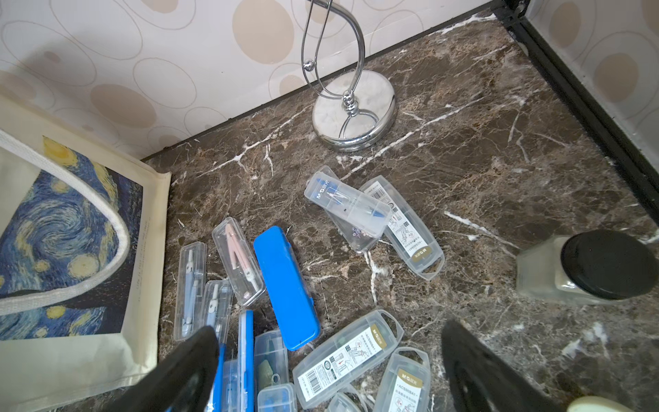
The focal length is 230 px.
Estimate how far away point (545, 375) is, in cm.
21.8
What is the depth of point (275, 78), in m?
0.480
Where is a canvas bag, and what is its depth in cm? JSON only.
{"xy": [79, 346], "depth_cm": 28.0}
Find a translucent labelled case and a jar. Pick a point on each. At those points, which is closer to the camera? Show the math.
Translucent labelled case: at (236, 255), depth ≈ 36.5 cm
Jar: at (596, 266), depth ≈ 15.4 cm
Compare the depths: 15.4 < 36.5
Closer: jar
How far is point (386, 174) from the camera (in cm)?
34.2
